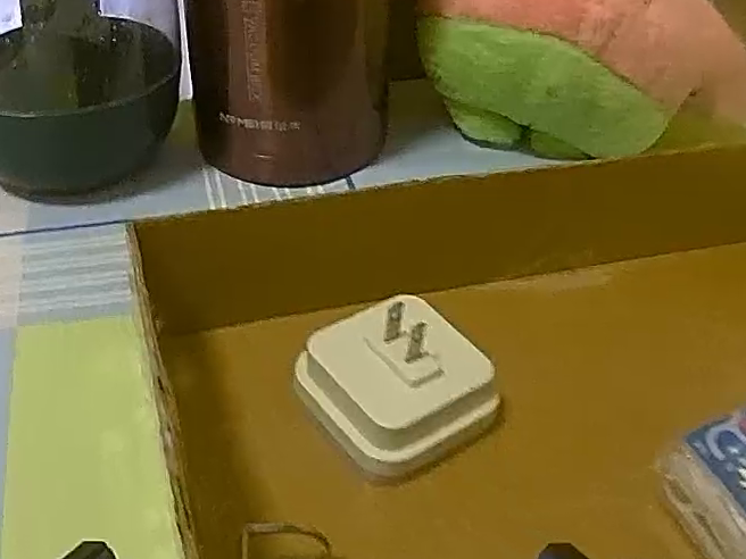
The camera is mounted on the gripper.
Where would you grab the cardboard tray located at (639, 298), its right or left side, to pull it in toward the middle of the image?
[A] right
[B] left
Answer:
[B] left
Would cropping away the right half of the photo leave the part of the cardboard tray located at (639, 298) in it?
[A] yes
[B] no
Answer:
[B] no
